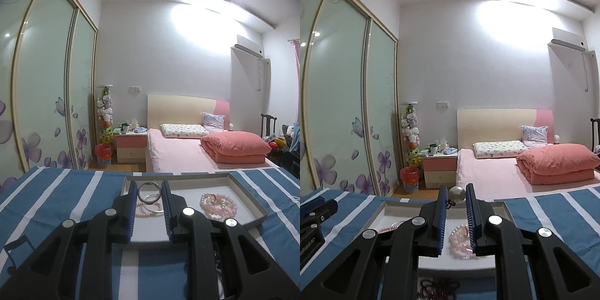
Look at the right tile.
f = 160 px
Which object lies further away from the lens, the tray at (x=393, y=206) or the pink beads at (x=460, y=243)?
The tray
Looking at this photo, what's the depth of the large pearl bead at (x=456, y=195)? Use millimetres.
121 mm
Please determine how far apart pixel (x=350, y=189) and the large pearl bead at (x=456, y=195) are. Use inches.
58.2 in
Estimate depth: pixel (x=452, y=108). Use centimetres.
229.7 cm
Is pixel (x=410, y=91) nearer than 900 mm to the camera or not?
No
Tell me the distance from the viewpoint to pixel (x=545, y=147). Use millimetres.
1297 mm
